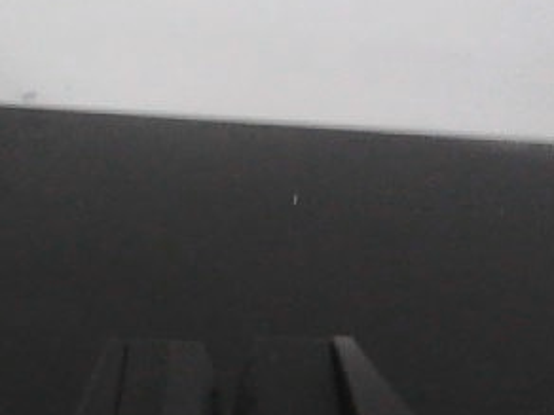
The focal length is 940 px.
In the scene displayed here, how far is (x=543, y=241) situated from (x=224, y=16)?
0.987 feet

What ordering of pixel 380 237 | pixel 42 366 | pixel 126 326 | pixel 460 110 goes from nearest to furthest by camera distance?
pixel 42 366
pixel 126 326
pixel 380 237
pixel 460 110

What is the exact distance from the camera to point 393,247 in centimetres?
65.0

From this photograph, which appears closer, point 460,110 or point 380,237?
point 380,237

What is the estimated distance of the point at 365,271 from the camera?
0.619 meters

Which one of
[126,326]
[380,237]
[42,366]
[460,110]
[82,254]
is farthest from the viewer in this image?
[460,110]

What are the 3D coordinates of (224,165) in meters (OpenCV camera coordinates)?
(-0.041, -0.033, 0.730)

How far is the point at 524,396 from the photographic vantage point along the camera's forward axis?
53.0cm

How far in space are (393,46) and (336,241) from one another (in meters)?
0.207

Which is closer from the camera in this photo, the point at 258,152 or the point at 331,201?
the point at 331,201

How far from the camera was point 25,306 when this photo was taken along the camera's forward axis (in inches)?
21.69

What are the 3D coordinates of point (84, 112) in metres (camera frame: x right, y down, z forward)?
(-0.164, -0.081, 0.787)

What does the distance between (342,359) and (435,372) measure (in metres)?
0.441

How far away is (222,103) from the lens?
79.3 centimetres

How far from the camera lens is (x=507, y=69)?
30.92 inches

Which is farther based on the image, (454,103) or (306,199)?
(454,103)

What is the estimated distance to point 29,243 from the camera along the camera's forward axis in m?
0.610

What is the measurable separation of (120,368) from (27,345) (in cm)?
43.3

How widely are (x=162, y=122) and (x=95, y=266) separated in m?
0.219

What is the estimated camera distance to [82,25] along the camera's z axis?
0.752m

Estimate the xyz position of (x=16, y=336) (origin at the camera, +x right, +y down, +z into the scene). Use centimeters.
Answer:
(-14.7, 7.3, 52.7)

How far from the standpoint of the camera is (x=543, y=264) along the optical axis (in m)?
0.649

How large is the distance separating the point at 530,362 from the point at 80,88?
428 millimetres
